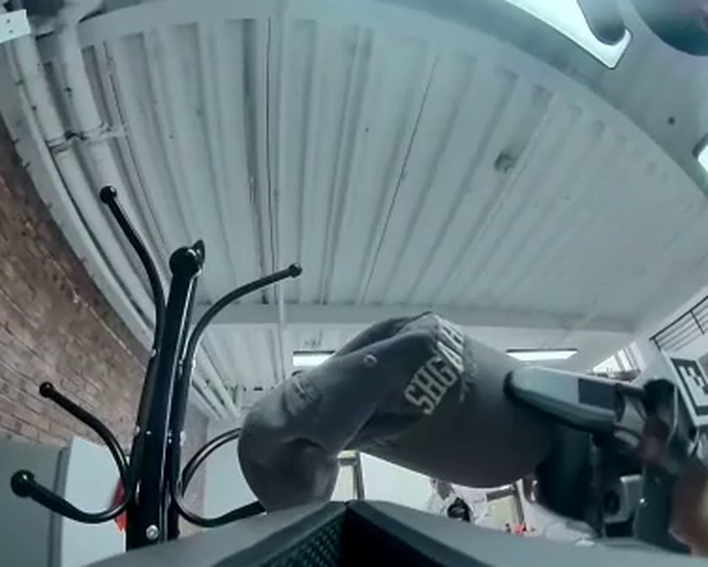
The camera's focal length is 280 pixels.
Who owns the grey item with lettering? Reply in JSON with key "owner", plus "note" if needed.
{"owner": null, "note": "can't tell from the photo"}
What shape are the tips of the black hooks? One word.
Round
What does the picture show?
A low, wide-angle view of a room with a white ribbed ceiling and a brick wall, showing a black coat rack and a gripper by a grey fabric item with lettering.
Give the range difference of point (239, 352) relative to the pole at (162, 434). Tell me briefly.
It's 2.46m deeper.
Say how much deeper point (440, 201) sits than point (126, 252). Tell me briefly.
It's 0.52m farther away.
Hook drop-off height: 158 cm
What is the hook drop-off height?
The hook drop-off height is 158 cm.
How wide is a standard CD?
About 12 cm across
